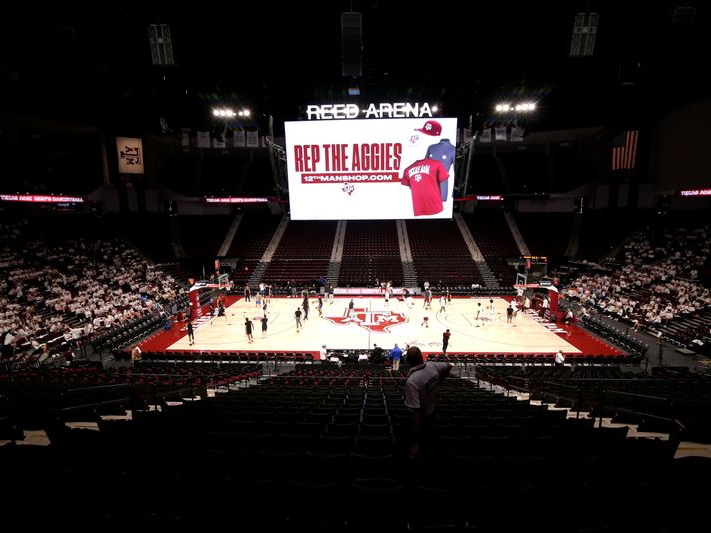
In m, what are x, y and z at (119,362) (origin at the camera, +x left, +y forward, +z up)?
(12.17, 19.17, -4.95)

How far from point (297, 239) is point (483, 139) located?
22719mm

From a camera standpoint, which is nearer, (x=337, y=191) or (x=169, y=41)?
(x=169, y=41)

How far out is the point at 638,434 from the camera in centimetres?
706

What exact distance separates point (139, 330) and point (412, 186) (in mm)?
20846

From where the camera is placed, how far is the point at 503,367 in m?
17.6

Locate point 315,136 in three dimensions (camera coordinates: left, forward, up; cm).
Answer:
(292, 2708, 953)

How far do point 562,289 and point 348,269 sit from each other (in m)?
20.1

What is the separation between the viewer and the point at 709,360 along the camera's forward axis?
61.0 ft

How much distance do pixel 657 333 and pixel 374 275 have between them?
22.4m

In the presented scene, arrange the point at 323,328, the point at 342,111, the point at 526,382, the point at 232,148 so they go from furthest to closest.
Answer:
the point at 232,148
the point at 342,111
the point at 323,328
the point at 526,382

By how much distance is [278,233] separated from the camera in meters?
44.2

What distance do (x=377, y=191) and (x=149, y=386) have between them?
2102 cm

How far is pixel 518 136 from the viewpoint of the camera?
29.9 metres

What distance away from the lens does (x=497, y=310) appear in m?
28.9

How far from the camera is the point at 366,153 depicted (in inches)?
1070

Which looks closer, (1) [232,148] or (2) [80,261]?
(2) [80,261]

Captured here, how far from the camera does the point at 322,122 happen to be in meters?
26.6

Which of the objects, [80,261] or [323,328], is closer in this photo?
[323,328]

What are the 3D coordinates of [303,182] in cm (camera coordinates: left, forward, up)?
(399, 2842, 646)

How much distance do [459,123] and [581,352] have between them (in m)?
21.8

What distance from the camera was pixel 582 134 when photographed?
43.4m

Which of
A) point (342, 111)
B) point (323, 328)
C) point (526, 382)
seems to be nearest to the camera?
point (526, 382)
